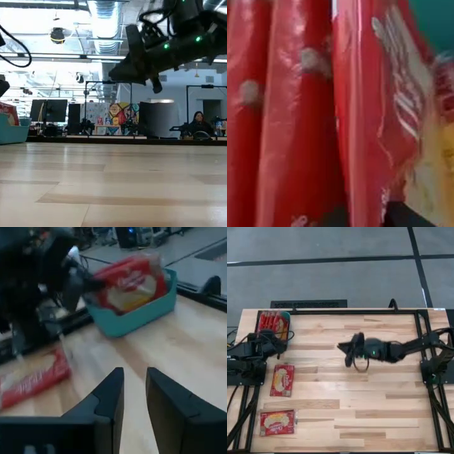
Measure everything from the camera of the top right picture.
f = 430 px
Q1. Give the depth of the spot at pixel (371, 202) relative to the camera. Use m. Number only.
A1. 0.089

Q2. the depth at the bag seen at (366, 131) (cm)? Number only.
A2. 9.5

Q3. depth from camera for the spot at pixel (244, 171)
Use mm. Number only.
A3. 111

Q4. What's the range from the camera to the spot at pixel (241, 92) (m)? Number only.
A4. 0.124

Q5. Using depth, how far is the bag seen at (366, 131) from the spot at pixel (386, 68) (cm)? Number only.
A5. 2.3

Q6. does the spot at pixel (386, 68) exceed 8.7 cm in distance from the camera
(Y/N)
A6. Y

